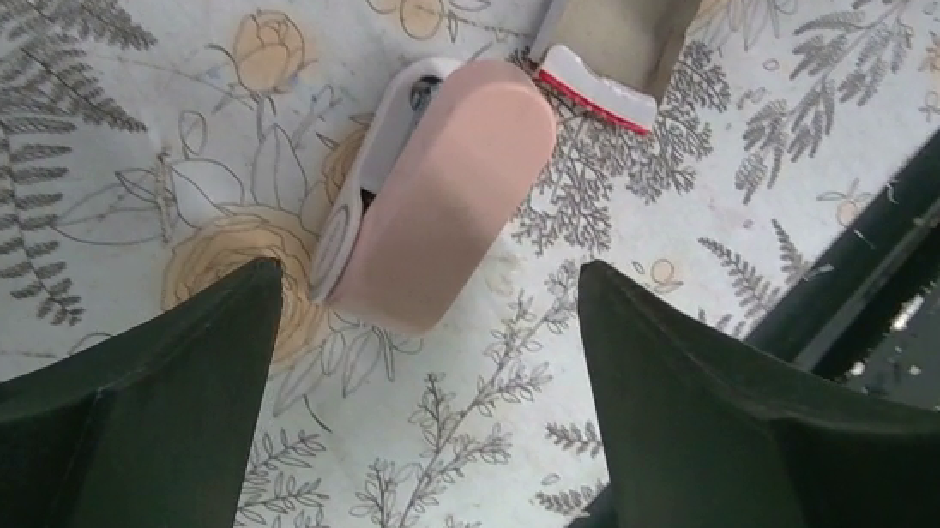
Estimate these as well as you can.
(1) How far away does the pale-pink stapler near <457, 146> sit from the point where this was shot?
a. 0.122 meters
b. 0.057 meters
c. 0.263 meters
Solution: a
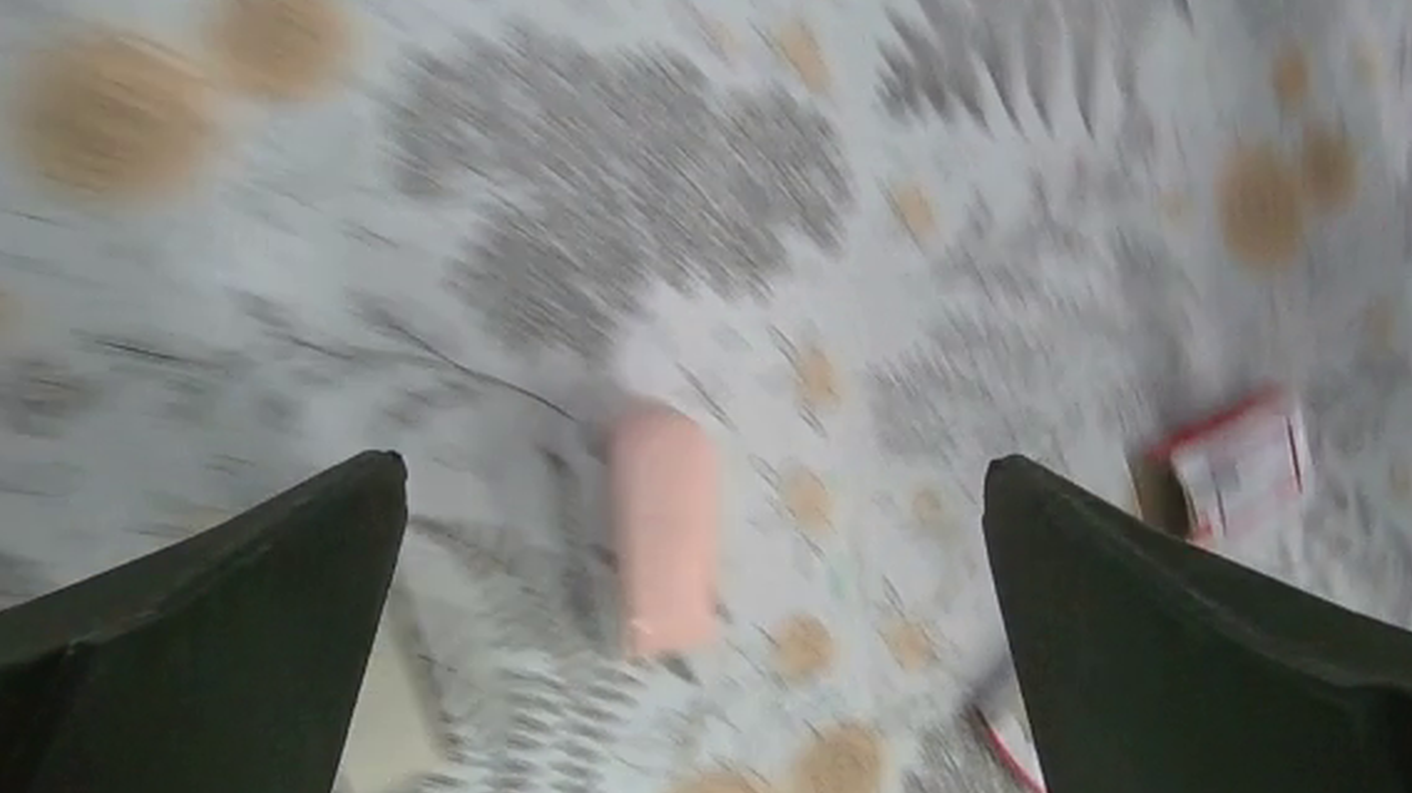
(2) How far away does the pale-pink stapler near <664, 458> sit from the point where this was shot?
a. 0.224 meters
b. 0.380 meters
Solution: a
